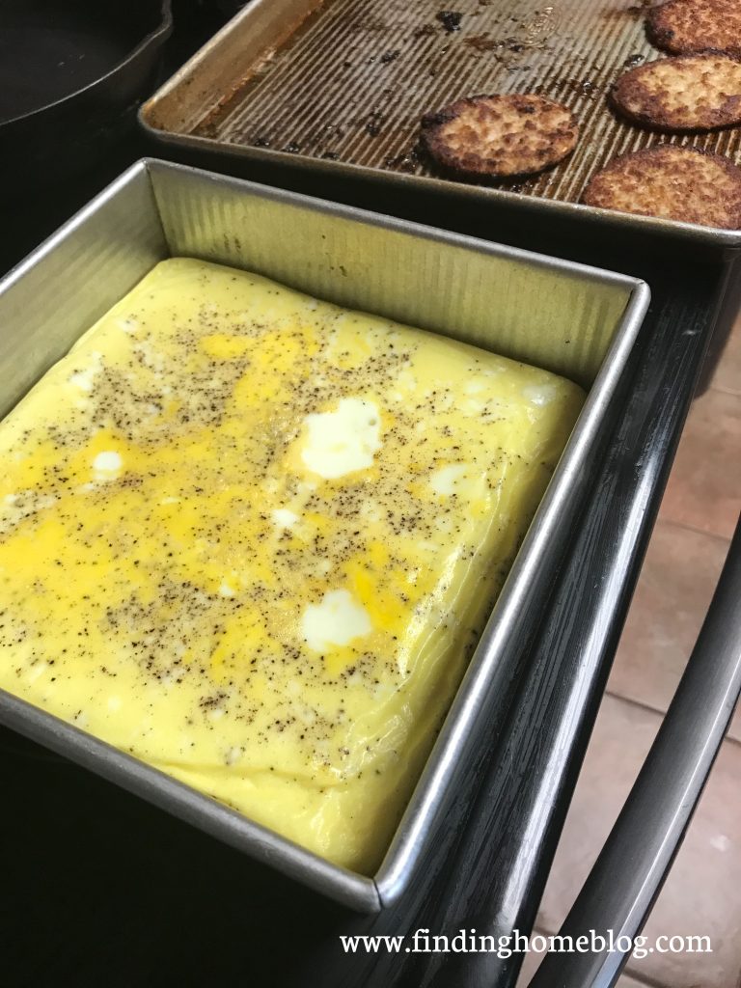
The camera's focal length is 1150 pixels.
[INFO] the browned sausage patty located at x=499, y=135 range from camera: 24 inches.
